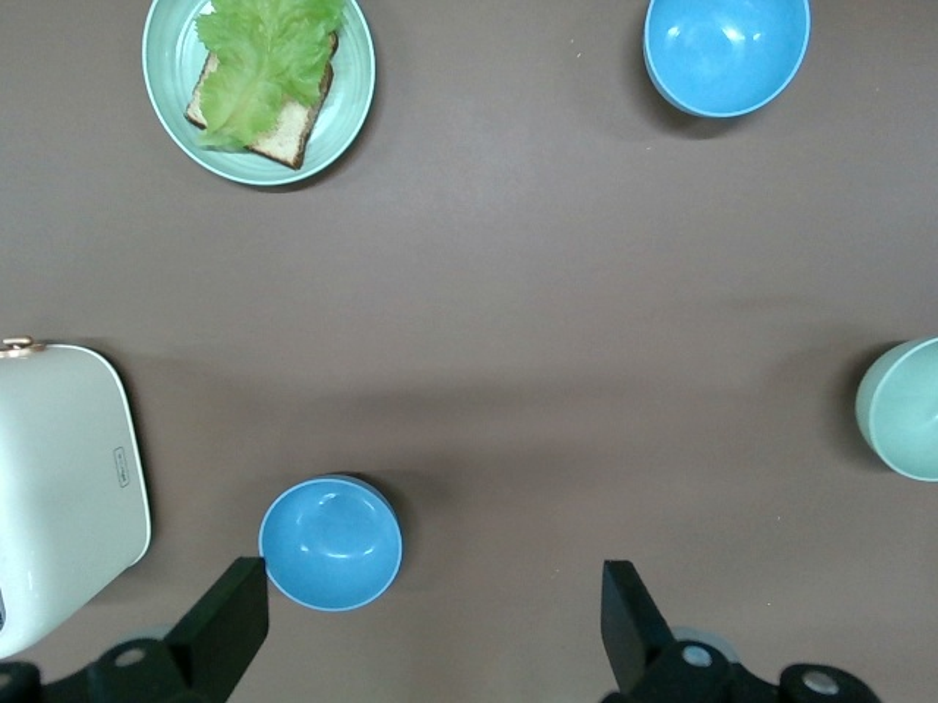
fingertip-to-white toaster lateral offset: 322mm left
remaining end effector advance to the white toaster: 296mm
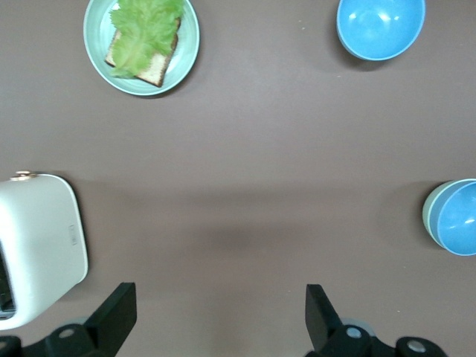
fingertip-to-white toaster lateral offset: 311mm left
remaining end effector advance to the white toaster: 294mm
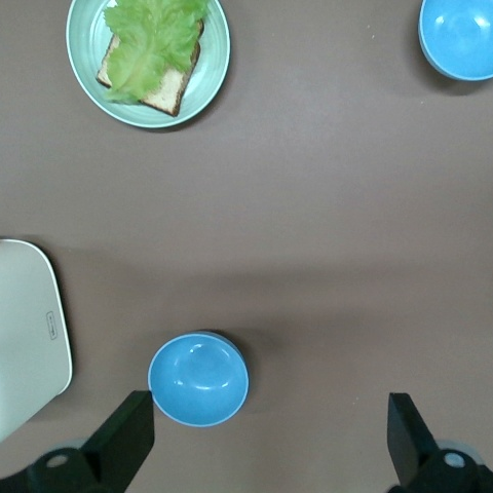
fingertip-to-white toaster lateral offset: 321mm left
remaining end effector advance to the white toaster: 297mm
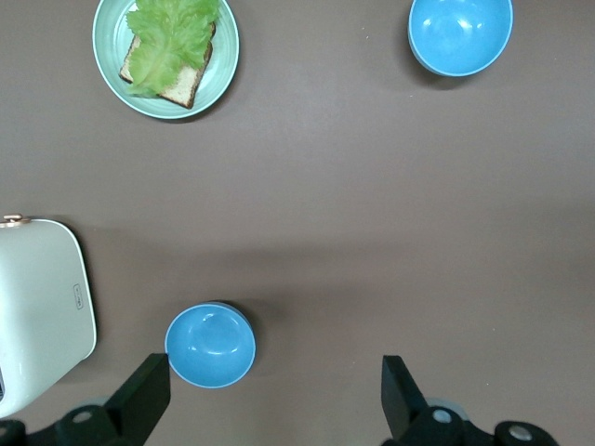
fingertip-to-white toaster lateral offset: 319mm left
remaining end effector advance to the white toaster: 293mm
